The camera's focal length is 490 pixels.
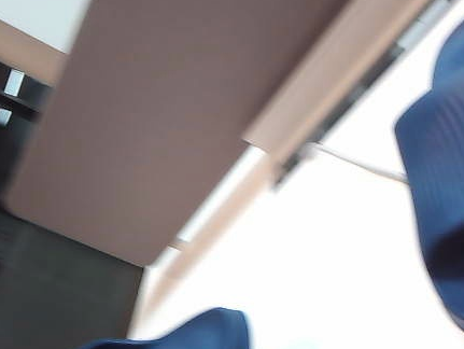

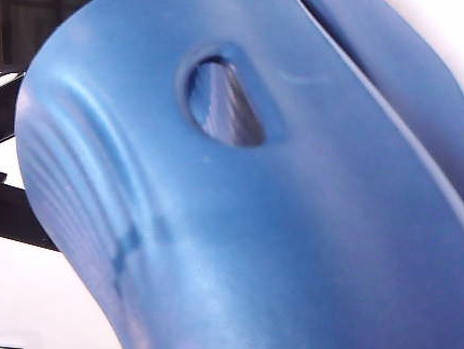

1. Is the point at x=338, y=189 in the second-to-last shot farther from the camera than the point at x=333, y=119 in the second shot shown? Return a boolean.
True
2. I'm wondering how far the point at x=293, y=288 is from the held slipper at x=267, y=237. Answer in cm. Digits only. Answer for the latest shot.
1.0
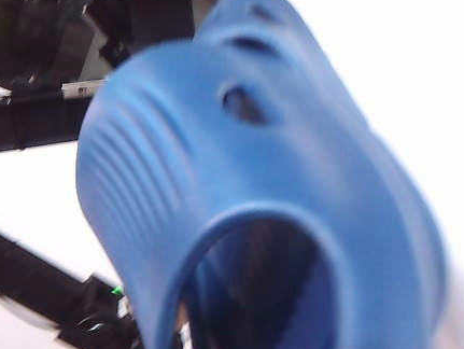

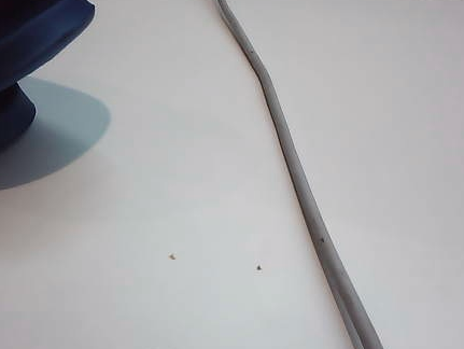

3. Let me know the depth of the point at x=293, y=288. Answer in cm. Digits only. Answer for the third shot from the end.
8.8
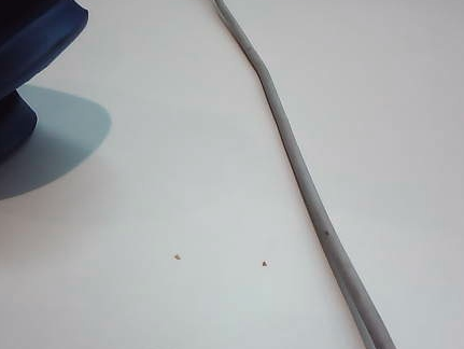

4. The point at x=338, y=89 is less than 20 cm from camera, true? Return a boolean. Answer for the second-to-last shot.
False
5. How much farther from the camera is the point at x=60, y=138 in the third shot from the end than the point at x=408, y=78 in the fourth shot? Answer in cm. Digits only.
12.1
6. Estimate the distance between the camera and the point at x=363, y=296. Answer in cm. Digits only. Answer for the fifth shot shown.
21.2
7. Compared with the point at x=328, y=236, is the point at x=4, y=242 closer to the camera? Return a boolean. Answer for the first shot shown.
False
